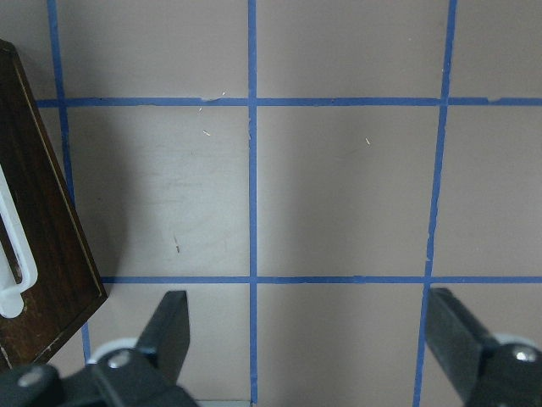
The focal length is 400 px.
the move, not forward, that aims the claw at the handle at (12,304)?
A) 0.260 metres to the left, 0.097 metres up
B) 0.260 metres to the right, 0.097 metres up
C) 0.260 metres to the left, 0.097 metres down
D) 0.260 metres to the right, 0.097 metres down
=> C
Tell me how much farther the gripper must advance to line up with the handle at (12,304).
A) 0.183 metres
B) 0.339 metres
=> A
